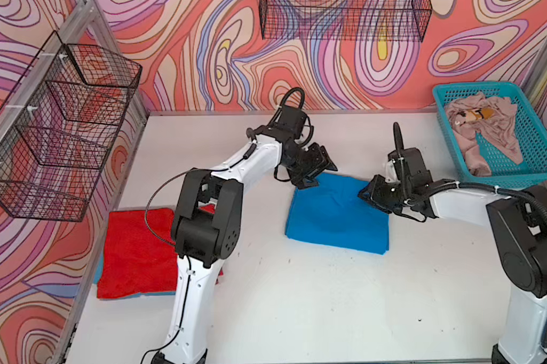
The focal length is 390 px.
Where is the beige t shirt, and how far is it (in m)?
(494, 118), 1.168 m
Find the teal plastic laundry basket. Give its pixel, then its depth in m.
(496, 135), 1.175 m
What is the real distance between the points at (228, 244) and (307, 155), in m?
0.353
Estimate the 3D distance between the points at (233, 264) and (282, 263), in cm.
11.7
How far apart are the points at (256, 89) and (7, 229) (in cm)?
71.5
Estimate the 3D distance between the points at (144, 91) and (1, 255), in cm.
63.1
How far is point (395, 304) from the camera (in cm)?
85.8
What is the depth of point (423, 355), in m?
0.832
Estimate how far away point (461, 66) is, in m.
1.164
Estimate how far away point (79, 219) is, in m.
0.699
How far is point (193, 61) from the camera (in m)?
1.137
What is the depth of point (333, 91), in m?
1.238
